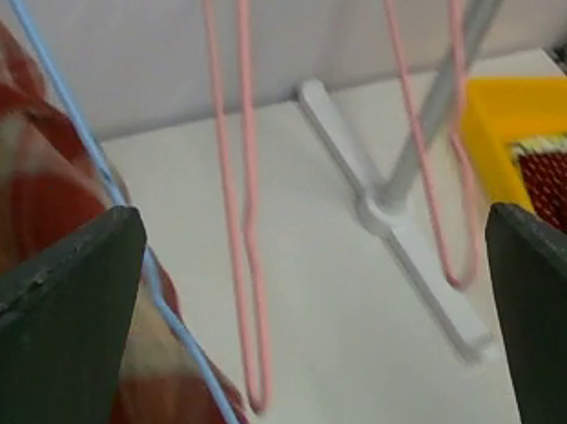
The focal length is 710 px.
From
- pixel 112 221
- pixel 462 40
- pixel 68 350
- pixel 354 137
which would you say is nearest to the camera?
pixel 68 350

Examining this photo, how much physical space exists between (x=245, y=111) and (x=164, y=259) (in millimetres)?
201

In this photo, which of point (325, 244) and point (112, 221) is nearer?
point (112, 221)

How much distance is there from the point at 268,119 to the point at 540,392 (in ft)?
2.362

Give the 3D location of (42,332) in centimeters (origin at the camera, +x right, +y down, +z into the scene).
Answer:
(-3.2, 1.6, 10.1)

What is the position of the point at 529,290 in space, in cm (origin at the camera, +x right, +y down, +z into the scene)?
(4.3, 1.3, 12.3)

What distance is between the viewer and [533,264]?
0.393 ft

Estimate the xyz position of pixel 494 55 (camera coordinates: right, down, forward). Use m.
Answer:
(0.300, -0.223, 0.978)

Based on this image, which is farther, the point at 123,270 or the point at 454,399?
the point at 454,399

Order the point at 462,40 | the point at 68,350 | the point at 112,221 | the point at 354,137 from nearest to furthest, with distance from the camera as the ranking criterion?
the point at 68,350
the point at 112,221
the point at 462,40
the point at 354,137

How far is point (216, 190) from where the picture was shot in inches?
29.79

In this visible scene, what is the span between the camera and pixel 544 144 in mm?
842

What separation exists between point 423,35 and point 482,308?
34.6 centimetres

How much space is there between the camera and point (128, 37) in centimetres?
66.5

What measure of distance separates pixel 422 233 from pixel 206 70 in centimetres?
28.4

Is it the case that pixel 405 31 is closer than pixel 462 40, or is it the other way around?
pixel 462 40

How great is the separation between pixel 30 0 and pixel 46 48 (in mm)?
54

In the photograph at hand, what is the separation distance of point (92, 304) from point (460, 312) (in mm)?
624

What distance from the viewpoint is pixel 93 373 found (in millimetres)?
124

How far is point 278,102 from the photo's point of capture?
845 millimetres

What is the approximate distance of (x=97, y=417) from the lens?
0.127 meters

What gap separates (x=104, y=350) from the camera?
0.129 metres

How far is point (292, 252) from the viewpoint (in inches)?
28.67
